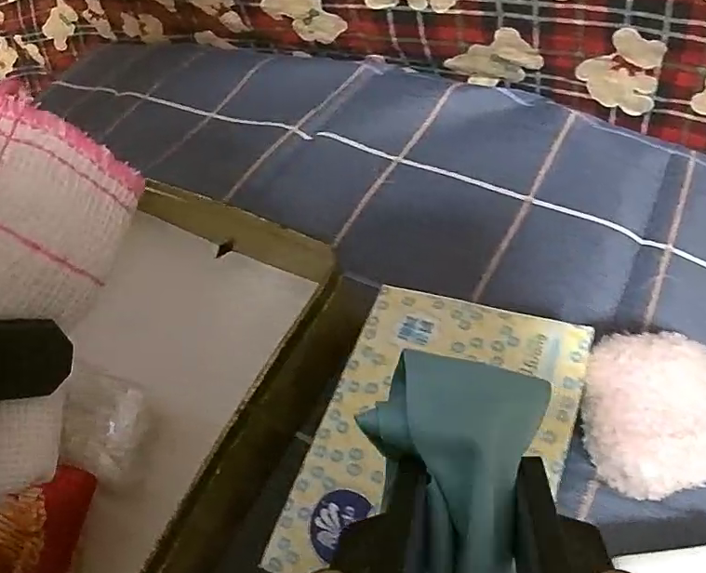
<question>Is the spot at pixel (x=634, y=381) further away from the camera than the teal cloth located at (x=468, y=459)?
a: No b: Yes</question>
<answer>b</answer>
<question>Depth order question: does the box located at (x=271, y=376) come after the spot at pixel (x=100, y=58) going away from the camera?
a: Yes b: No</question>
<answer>b</answer>
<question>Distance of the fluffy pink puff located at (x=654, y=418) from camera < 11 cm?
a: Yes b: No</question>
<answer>b</answer>
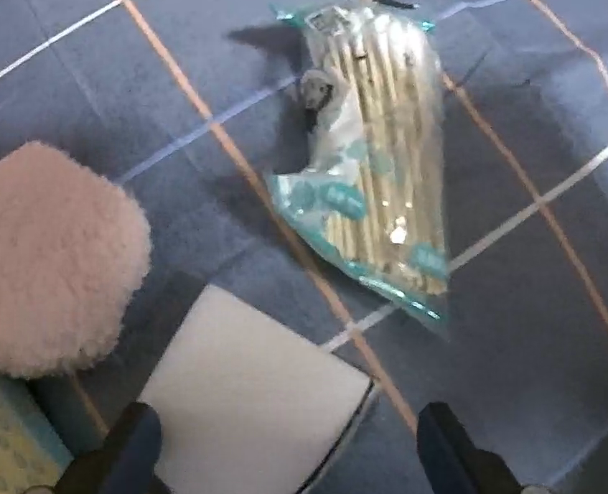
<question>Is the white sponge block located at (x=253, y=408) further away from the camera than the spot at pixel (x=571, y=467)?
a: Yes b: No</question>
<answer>b</answer>
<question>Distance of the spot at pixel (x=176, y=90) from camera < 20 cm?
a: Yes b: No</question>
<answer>a</answer>
